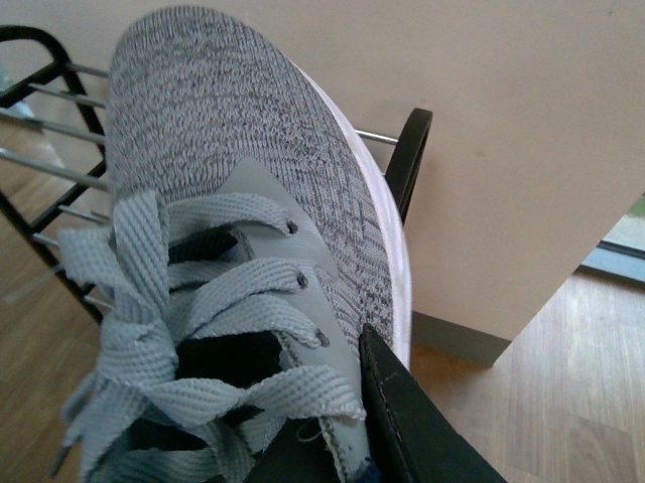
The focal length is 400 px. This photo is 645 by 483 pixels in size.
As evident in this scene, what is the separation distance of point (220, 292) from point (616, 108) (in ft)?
1.410

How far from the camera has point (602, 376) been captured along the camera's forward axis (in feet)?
2.666

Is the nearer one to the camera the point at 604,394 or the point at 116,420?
the point at 116,420

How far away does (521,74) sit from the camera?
1.205 feet

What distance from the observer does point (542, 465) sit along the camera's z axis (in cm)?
70.0

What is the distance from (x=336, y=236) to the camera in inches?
4.16

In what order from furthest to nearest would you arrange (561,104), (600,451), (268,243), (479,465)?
(600,451) → (561,104) → (268,243) → (479,465)

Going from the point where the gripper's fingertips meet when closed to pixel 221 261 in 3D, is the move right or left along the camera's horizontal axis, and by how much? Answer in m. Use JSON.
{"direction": "left", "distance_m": 0.030}

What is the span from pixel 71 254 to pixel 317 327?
44mm

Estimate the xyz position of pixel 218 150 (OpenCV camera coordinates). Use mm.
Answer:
(-28, -26, 107)

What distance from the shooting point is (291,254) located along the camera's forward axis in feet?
0.284

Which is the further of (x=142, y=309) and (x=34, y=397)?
(x=34, y=397)

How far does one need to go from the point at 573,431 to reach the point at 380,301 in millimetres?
844

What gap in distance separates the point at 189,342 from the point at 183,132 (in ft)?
0.206

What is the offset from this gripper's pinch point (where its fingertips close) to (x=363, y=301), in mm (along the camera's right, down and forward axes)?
(2, -8, 2)

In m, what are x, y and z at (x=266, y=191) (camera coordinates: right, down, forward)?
(-0.014, -0.014, 0.102)

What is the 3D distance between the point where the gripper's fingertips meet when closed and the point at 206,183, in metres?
0.053

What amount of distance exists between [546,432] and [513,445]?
7.4 cm

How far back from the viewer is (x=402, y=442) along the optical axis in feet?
0.205

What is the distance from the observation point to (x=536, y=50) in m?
0.350

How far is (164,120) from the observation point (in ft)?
0.368

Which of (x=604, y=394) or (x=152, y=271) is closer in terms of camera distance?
(x=152, y=271)

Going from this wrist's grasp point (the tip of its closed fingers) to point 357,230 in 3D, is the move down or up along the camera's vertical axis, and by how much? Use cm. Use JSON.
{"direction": "up", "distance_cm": 2.7}

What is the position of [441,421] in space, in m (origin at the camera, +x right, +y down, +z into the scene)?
(0.020, 0.029, 0.067)

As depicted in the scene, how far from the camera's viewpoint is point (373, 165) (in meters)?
0.151

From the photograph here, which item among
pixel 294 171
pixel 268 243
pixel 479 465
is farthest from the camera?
pixel 294 171
